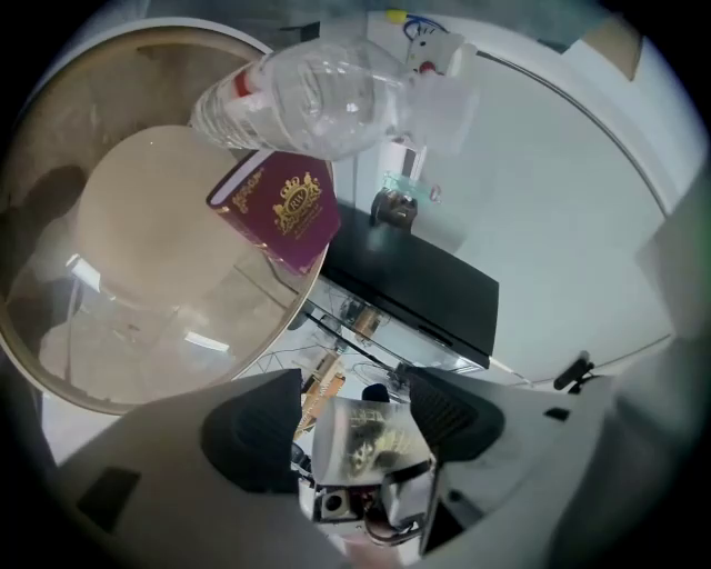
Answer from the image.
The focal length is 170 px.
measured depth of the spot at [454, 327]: 49.0 cm.
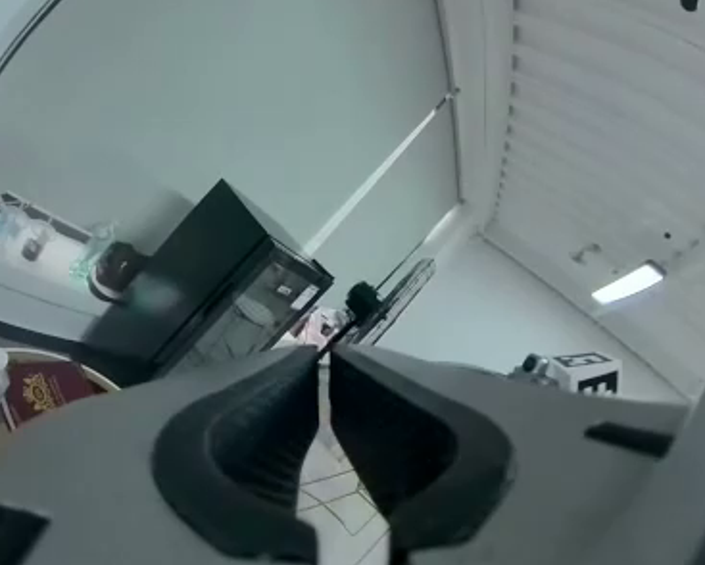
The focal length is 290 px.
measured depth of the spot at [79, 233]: 89.5 cm.
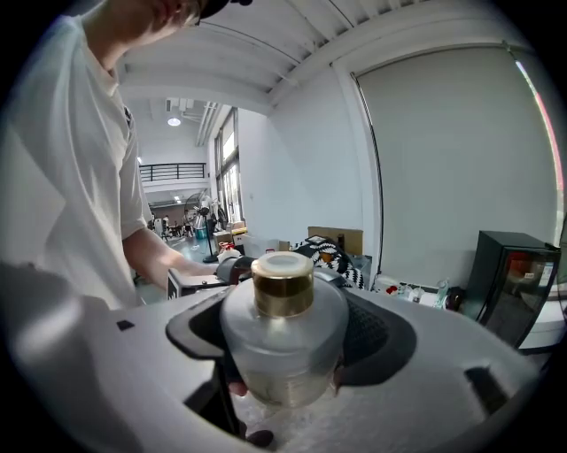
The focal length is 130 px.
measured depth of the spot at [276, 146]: 172.8 cm.
